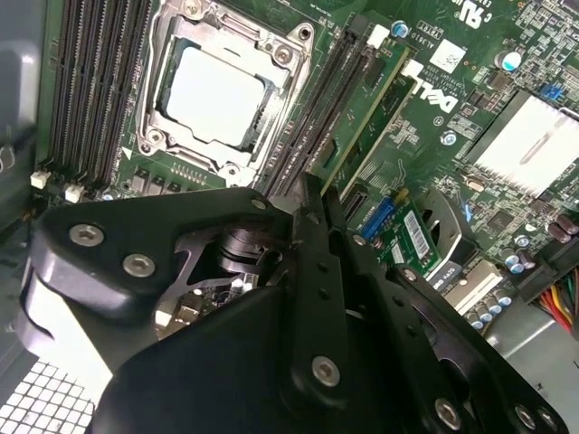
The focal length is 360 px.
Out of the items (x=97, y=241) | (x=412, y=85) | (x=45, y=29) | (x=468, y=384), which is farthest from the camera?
(x=45, y=29)

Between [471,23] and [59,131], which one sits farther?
[59,131]

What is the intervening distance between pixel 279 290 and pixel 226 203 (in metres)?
0.034

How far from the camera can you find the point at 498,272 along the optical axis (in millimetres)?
225

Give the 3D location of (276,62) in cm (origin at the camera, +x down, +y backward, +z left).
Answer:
(-7.4, -17.5, 0.6)

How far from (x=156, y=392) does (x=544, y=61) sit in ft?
0.688

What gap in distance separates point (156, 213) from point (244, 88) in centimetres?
11.2

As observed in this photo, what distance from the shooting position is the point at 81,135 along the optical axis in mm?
206

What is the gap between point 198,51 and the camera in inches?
6.80

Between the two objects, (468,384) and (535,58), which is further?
(535,58)

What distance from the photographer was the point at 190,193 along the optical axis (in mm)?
104

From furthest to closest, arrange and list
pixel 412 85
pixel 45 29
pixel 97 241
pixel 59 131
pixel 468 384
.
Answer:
1. pixel 59 131
2. pixel 45 29
3. pixel 412 85
4. pixel 468 384
5. pixel 97 241

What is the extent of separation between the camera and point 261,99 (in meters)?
0.185

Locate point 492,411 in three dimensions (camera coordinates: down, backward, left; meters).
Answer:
(0.046, -0.082, -0.047)

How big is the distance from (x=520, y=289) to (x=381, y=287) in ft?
0.588

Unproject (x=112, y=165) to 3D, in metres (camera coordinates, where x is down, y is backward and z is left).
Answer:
(-0.030, -0.216, 0.106)

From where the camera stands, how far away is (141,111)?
19.4 centimetres

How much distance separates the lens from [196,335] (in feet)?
0.225

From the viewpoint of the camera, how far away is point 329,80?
0.181m

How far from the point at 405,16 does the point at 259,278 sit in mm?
138

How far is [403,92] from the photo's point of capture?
0.524ft

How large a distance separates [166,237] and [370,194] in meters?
0.154

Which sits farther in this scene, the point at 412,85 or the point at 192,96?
the point at 192,96
